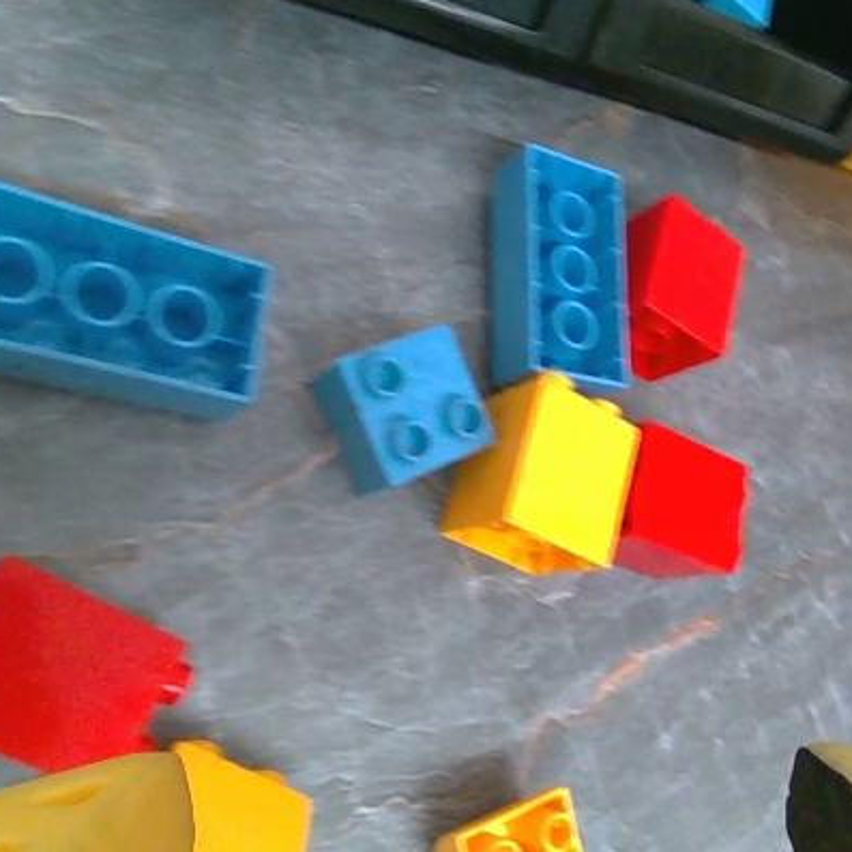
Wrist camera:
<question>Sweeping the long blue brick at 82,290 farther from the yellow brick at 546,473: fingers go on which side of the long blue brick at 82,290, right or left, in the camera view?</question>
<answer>Right</answer>
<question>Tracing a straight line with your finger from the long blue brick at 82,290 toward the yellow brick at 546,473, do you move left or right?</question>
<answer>Right</answer>
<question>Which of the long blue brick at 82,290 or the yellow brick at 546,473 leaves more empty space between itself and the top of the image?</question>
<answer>The yellow brick</answer>
